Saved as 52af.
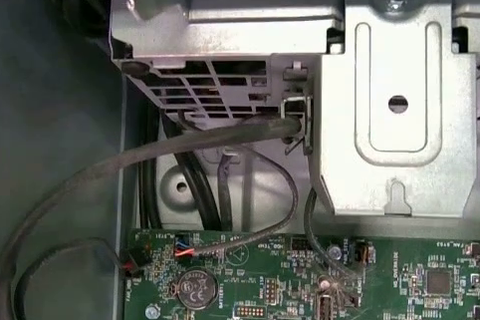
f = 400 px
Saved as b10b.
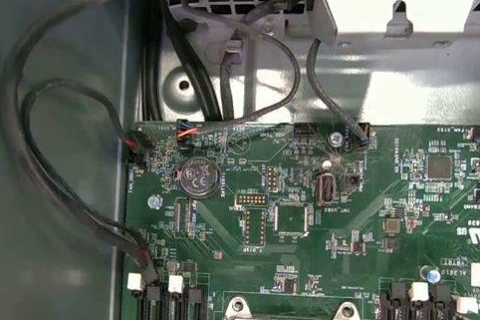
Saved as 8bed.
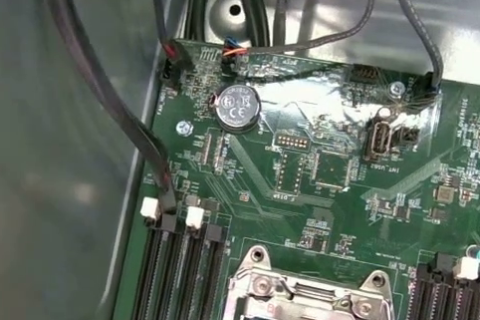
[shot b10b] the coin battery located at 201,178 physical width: 2.2 centimetres
